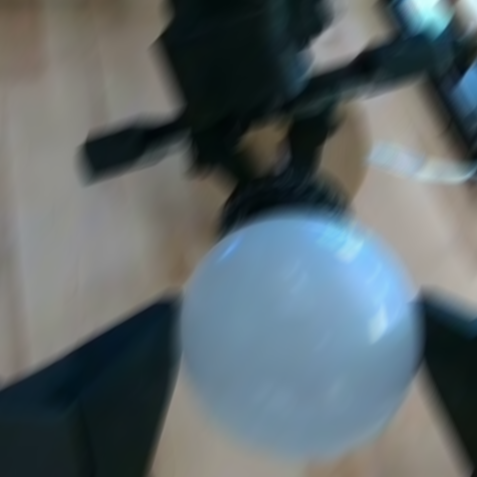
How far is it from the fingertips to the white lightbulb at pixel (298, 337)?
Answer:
about 1.8 cm
